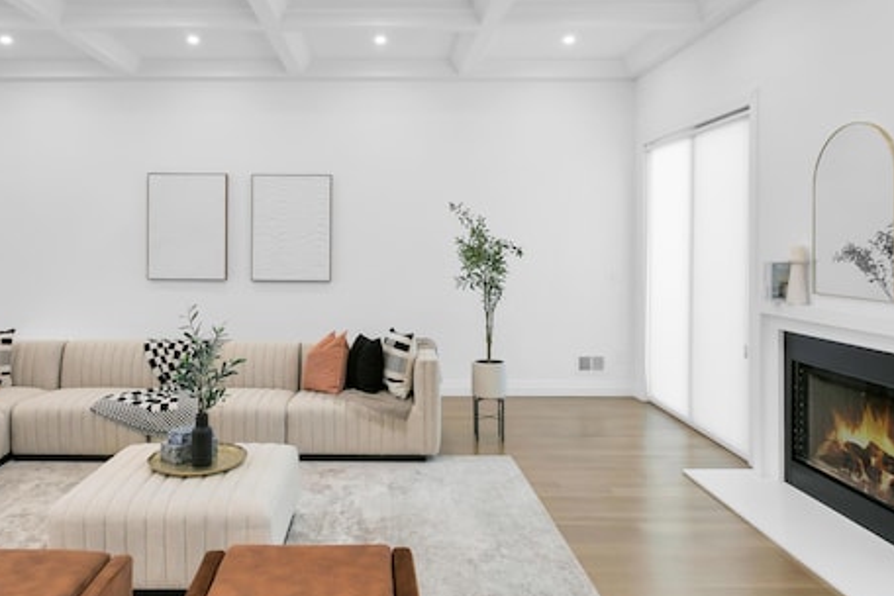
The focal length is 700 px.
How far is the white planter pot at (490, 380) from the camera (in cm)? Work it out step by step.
Edges: (488, 360), (488, 400)
Physical size ≈ 29.3 cm
Apparent size = 400 − 360 = 40 px
Depth = focal length × physical size / apparent size = 700 × 29.3 / 40 = 512.8 cm
